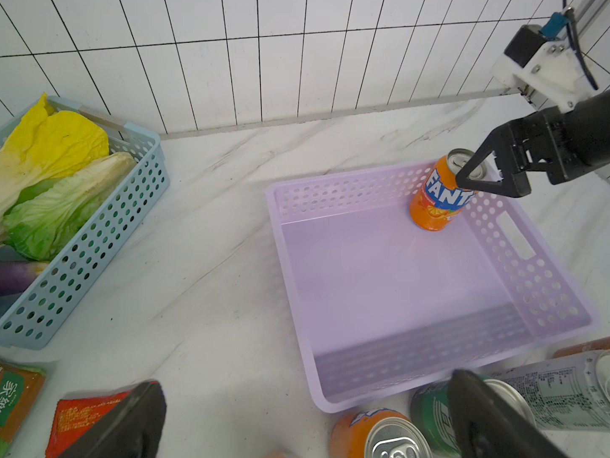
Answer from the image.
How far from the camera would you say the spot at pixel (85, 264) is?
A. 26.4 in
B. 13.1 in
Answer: B.
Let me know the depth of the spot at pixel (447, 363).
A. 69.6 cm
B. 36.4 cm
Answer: B.
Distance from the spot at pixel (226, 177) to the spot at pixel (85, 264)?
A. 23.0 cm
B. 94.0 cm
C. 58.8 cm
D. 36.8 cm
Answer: A.
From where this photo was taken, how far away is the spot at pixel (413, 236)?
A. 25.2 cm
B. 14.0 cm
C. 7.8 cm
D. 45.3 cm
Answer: D.
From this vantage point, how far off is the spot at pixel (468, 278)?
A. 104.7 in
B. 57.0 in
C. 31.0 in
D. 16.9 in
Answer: D.
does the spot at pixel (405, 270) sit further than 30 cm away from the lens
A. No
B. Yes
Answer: B.
